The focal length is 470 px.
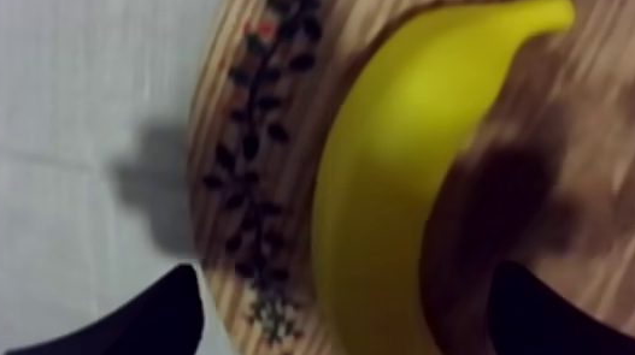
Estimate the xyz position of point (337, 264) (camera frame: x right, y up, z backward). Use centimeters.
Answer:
(0.5, -2.2, -12.0)

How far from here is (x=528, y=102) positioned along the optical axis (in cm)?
13.0

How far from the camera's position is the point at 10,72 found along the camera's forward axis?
17.0 cm

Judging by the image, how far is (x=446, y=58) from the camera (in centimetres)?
10.6

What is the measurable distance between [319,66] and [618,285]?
0.429ft

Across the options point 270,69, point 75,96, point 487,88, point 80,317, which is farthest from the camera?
point 80,317

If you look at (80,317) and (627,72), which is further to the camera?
(80,317)

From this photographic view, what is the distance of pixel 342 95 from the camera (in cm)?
13.7

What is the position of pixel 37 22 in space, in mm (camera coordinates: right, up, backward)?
(-116, 63, -159)

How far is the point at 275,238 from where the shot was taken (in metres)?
0.157

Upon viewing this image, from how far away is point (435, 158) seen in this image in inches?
4.34

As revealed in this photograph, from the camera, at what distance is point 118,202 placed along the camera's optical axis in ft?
0.583

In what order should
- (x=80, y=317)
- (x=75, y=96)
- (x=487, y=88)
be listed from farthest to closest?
(x=80, y=317), (x=75, y=96), (x=487, y=88)

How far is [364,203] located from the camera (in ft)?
0.372

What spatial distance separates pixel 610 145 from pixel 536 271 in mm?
51

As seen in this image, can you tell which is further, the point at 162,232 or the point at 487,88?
the point at 162,232

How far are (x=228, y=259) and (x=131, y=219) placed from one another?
48 mm

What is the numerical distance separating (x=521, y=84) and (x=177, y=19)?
0.369 feet

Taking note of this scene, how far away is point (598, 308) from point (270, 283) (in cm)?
12.2

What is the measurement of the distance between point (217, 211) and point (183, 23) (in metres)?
0.064

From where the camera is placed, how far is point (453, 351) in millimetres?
166

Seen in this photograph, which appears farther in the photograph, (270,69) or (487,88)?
(270,69)

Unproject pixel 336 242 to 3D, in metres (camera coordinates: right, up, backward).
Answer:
(0.005, -0.016, -0.118)
